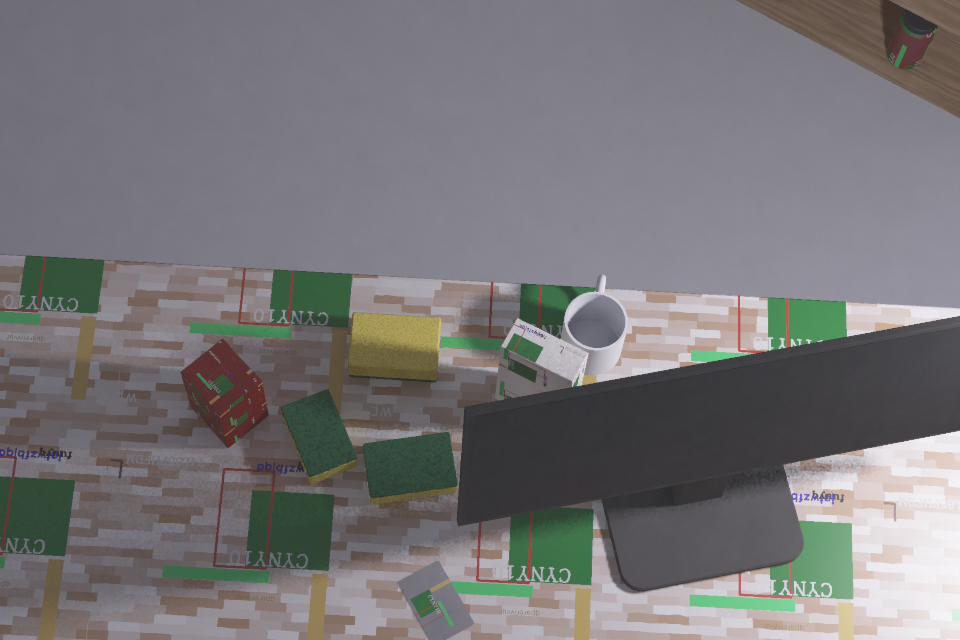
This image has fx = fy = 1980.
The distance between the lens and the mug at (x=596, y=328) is 240 cm.
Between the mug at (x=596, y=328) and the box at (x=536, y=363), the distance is 22 cm.
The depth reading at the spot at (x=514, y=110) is 343 cm.
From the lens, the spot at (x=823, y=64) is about 348 cm away.
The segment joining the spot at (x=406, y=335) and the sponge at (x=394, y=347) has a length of 2 cm.
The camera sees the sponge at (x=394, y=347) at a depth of 234 cm.
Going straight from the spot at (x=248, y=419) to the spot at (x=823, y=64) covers 157 cm.
